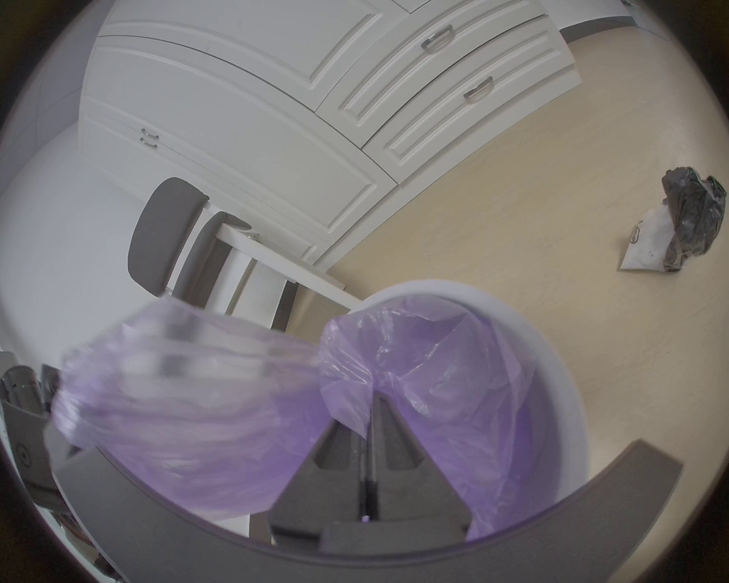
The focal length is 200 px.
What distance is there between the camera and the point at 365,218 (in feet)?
2.54

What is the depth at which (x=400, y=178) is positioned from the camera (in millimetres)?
620

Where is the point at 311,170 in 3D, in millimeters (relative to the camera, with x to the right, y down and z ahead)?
(-183, -421, 605)

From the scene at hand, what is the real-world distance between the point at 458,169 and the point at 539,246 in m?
0.43

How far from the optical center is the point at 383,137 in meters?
0.51

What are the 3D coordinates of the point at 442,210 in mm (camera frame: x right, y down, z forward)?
(228, -240, 532)

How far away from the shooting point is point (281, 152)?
1.796 feet

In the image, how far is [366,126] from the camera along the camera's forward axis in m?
0.48

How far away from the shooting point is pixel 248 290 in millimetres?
1117

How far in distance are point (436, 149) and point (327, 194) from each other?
41.3cm

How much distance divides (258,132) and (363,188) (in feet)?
1.36

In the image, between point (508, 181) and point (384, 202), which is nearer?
point (508, 181)

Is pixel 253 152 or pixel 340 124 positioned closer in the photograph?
pixel 340 124

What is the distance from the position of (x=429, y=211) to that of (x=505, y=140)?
1.114ft

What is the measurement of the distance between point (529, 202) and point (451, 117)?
1.193 feet

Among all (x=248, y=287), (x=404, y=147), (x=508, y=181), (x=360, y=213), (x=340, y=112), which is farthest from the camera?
(x=248, y=287)

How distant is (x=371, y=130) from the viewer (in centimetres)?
49.2

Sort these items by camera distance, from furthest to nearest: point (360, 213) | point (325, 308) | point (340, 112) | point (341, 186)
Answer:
point (325, 308), point (360, 213), point (341, 186), point (340, 112)

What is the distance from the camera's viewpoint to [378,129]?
0.49m

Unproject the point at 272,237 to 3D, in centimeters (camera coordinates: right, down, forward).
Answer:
(-43.1, -25.7, 85.0)

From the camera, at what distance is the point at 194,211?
477mm

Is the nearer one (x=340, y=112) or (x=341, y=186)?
(x=340, y=112)

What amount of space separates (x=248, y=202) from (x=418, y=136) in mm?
690
